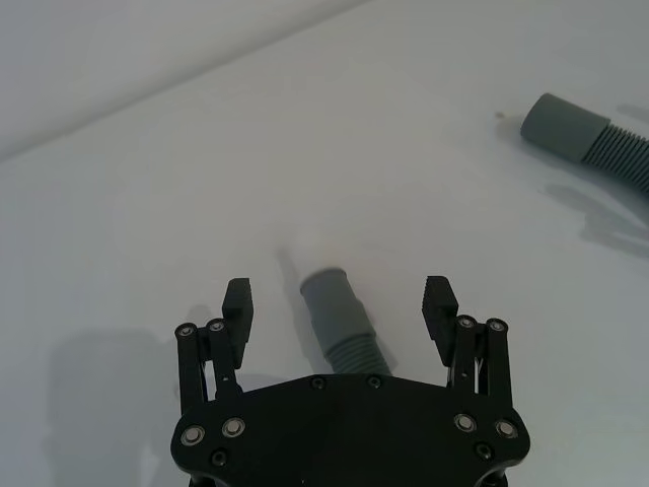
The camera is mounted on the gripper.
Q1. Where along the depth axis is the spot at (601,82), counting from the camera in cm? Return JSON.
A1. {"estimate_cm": 30.5}

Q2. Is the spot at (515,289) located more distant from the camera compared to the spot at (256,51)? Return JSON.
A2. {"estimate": false}

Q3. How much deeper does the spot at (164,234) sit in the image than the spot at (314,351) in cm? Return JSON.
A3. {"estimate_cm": 3.2}

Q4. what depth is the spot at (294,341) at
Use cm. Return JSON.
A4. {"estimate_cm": 21.3}

